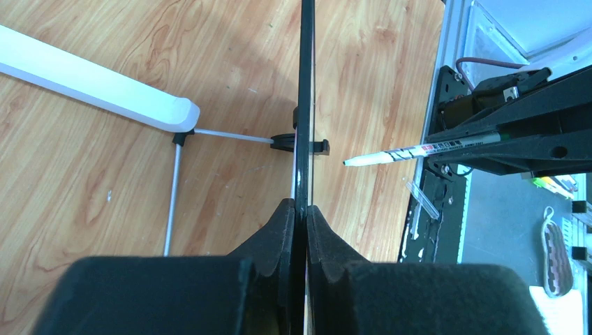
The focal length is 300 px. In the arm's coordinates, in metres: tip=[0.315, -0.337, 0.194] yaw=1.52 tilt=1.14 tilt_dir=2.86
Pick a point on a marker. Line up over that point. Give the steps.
Marker: at (422, 150)
Going straight down, the gripper lands at: (220, 220)
Error right in the image ≈ 0.121 m
Error up in the image ≈ 0.054 m
Image right, in the arm's axes = (cos(yaw), sin(yaw)) = (cos(1.52), sin(1.52)) = (0.051, 0.999)
Image up, in the arm's axes = (-sin(yaw), cos(yaw)) = (-0.999, 0.051)
Move = error right · image right + error up · image up = 0.121 · (0.051, 0.999) + 0.054 · (-0.999, 0.051) = (-0.048, 0.124) m
Target = tip + move = (0.315, -0.337) + (-0.048, 0.124) = (0.267, -0.213) m
Distance to move = √((-0.048)² + 0.124²) = 0.133 m
Lined up to begin with (within 0.02 m)? 0.133 ≥ 0.02, so no
